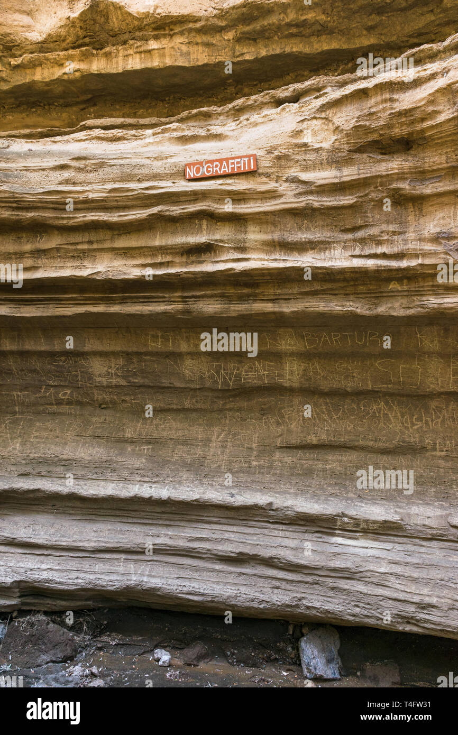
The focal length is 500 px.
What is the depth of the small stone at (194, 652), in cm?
423.4
